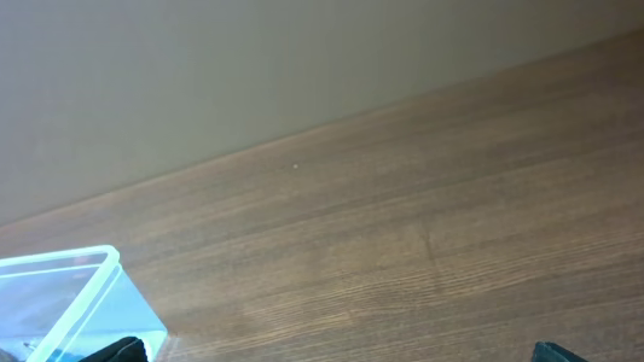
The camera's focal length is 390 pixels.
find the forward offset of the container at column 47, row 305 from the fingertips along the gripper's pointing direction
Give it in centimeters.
I'd say 22.7 centimeters.
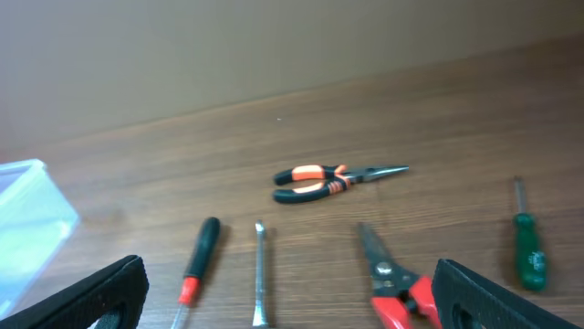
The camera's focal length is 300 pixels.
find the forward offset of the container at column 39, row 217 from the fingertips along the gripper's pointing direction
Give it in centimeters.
I'd say 22.3 centimeters.
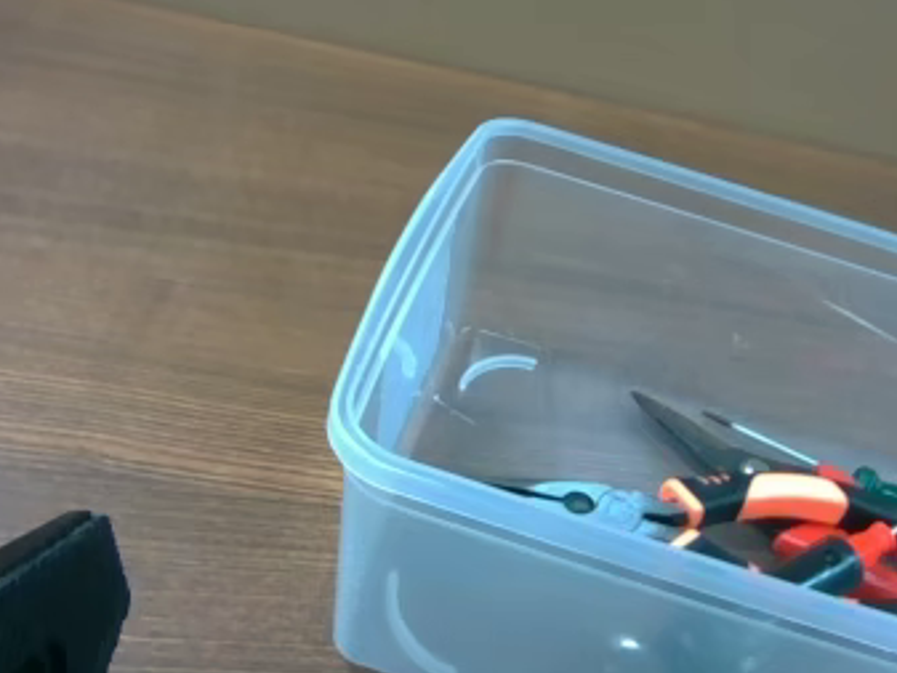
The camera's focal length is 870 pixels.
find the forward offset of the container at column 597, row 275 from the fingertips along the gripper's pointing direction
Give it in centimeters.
I'd say 25.5 centimeters.
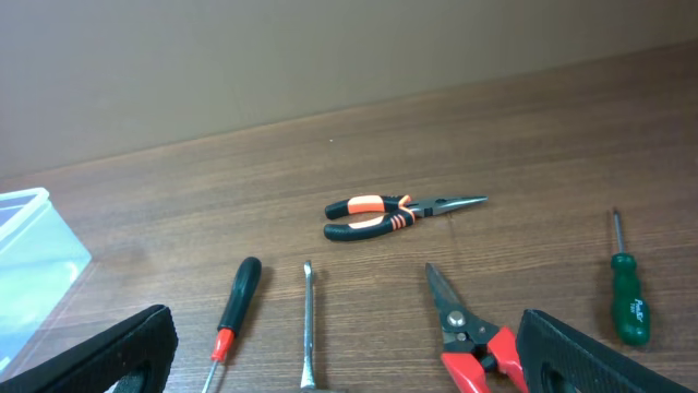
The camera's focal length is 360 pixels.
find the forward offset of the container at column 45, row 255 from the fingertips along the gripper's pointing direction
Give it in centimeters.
I'd say 22.6 centimeters.
